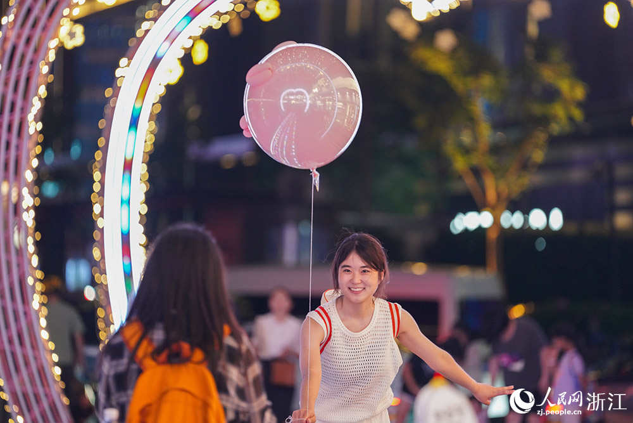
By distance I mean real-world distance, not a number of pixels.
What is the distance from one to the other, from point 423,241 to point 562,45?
32.2ft

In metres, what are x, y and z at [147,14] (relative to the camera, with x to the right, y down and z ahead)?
(-1.00, -1.17, 10.08)

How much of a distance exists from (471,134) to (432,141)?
73 centimetres

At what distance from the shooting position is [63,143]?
118 ft

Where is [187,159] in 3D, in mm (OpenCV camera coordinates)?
(-2578, -1034, 33773)

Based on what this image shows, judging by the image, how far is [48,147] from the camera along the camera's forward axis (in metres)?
31.3

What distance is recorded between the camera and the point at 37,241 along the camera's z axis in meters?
35.9

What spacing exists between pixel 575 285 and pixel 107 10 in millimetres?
10795

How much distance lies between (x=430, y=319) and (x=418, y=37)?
31.0 ft

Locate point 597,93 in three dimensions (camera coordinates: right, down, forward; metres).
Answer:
(5.69, -2.38, 34.28)

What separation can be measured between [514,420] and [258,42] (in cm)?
2560

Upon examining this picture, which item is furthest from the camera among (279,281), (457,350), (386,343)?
(279,281)

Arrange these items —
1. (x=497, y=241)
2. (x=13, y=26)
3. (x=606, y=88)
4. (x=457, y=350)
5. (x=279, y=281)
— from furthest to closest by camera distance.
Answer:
1. (x=606, y=88)
2. (x=497, y=241)
3. (x=279, y=281)
4. (x=457, y=350)
5. (x=13, y=26)

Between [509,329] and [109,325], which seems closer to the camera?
[109,325]

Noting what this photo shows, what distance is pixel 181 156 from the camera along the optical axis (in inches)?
1312

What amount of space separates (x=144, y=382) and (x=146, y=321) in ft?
0.70

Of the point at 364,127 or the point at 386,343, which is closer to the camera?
the point at 386,343

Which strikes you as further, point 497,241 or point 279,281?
point 497,241

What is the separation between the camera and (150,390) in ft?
18.8

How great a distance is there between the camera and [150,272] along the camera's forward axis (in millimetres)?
5959

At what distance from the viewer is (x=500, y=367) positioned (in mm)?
13634

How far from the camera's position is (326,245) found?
3583 cm

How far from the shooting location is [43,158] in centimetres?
3374
